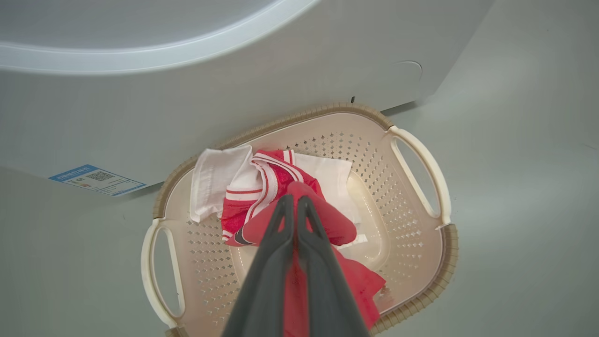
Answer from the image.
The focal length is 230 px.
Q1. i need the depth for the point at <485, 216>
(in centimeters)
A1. Roughly 36.5cm.

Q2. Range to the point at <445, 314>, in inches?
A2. Roughly 12.8in.

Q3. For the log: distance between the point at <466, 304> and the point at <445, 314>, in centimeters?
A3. Just about 3.9cm.

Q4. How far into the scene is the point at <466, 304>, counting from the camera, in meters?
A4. 0.332m.

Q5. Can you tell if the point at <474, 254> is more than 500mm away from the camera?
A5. No.

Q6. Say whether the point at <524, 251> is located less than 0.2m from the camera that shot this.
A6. No.

